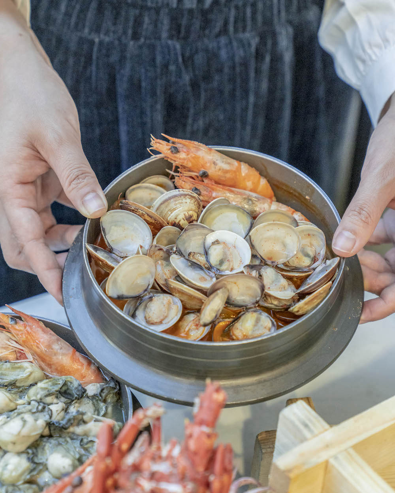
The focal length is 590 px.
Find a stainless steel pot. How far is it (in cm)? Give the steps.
Location: (216, 359)
Edges: (75, 331), (362, 295)
Size in the image = sqrt((362 - 75)**2 + (331 - 295)**2) = 289 px
Physical size ~ 18.3 cm
Distance = focal length * physical size / size in the image = 590 * 18.3 / 289 = 37.4 cm
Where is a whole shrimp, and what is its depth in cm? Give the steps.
Location: (213, 165)
Edges: (151, 138), (272, 191)
Size in the image = sqrt((272 - 151)**2 + (191 - 138)**2) = 132 px
Physical size ~ 11.3 cm
Distance = focal length * physical size / size in the image = 590 * 11.3 / 132 = 50.5 cm
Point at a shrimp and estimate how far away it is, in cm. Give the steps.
Location: (233, 197)
Edges: (175, 181), (308, 219)
Size in the image = sqrt((308 - 175)**2 + (219 - 181)**2) = 138 px
Physical size ~ 11.7 cm
Distance = focal length * physical size / size in the image = 590 * 11.7 / 138 = 50.0 cm
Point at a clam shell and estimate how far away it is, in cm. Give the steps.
Location: (240, 289)
Edges: (211, 286), (262, 292)
Size in the image = sqrt((262 - 211)**2 + (292 - 286)**2) = 51 px
Physical size ~ 3.4 cm
Distance = focal length * physical size / size in the image = 590 * 3.4 / 51 = 39.3 cm
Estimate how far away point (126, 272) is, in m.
0.401
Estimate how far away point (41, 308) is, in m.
0.539
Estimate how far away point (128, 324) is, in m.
0.360
